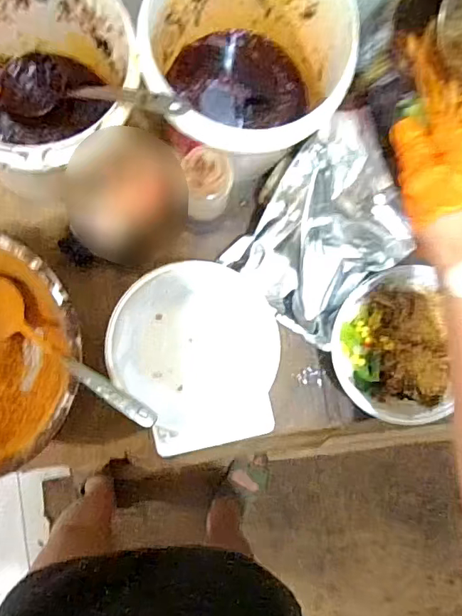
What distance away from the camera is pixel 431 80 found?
1.889 feet

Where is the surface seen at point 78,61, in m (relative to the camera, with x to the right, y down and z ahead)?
(-0.177, -0.283, 0.572)

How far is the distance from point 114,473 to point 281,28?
3.929 ft

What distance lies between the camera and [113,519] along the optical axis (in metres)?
1.347

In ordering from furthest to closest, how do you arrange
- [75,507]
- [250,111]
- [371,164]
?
1. [75,507]
2. [250,111]
3. [371,164]

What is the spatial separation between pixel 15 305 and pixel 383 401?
0.431m

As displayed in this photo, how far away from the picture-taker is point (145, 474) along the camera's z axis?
1.379 meters

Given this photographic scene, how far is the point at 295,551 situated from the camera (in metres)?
1.460

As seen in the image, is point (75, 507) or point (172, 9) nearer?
point (172, 9)

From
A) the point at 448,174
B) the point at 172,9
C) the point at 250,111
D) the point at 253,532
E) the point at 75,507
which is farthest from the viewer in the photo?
the point at 253,532

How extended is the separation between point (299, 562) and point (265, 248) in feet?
4.164

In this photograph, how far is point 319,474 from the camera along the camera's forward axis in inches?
57.86

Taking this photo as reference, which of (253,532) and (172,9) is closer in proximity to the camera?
(172,9)

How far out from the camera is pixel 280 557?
4.746 ft

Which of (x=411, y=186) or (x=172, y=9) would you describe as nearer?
(x=411, y=186)

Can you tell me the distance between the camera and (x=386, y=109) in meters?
0.444

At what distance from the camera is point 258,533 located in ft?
4.762

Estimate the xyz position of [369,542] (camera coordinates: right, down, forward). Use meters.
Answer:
(0.418, 0.708, 1.445)

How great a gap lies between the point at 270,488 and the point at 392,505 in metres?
0.360

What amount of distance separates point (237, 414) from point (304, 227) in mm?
215

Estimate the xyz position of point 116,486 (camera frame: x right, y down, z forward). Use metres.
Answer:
(-0.336, 0.524, 1.373)

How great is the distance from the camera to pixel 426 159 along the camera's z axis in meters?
0.401

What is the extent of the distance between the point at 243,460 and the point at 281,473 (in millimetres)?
132
